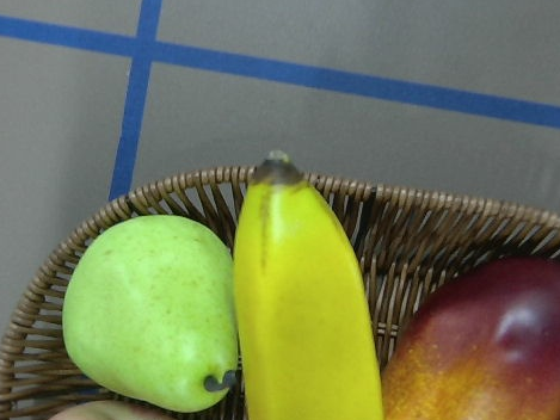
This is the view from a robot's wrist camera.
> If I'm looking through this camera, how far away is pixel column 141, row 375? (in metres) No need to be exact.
About 0.21 metres
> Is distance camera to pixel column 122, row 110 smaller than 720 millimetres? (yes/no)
Yes
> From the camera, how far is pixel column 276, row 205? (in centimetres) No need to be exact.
About 14 centimetres
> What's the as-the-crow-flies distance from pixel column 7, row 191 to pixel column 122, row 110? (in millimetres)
About 78 millimetres
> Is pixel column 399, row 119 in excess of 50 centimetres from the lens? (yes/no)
No
